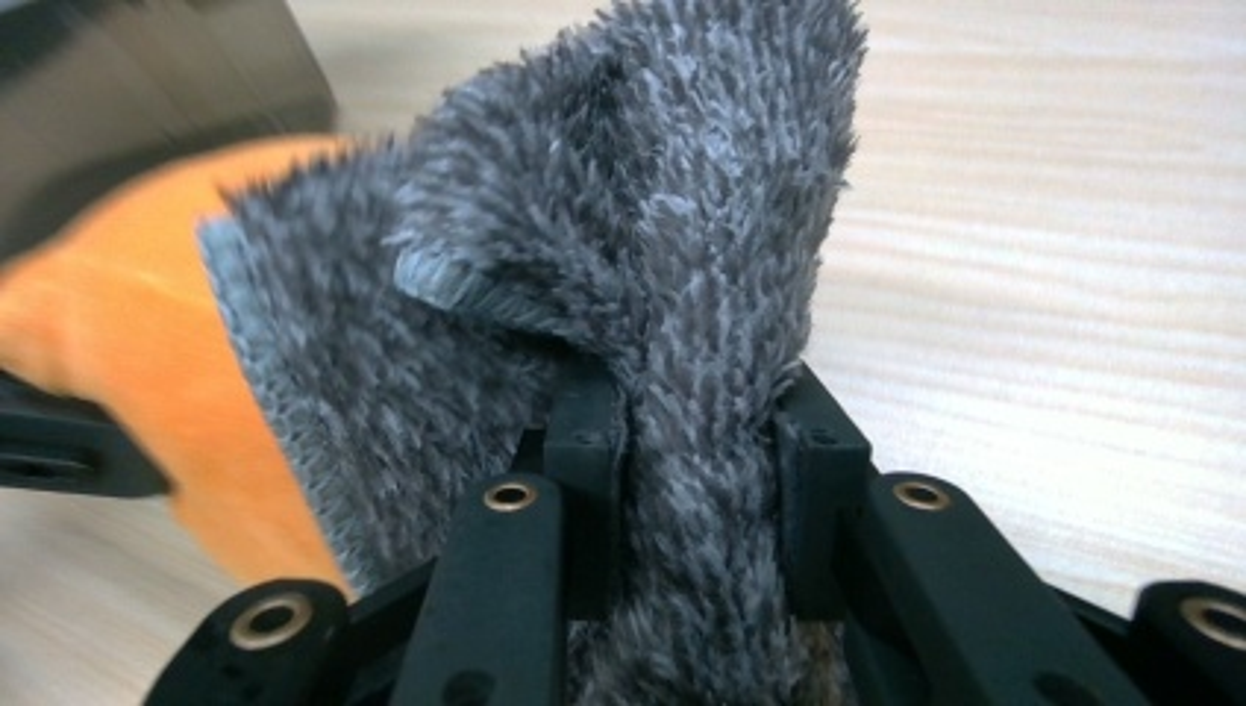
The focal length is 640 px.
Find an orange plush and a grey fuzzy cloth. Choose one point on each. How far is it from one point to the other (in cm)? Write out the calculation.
Orange plush: pixel (116, 339), depth ≈ 11.9 cm
Grey fuzzy cloth: pixel (595, 210), depth ≈ 8.9 cm
Difference in the image plane ≈ 9.3 cm
Depth difference = 11.9 - 8.9 = 3.0 cm
Total distance = √(difference in the image plane² + depth difference²) = √(9.3² + 3.0²) = 9.8 cm
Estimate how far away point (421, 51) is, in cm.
37.7
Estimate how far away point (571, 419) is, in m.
0.078
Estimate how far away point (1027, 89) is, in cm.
25.5
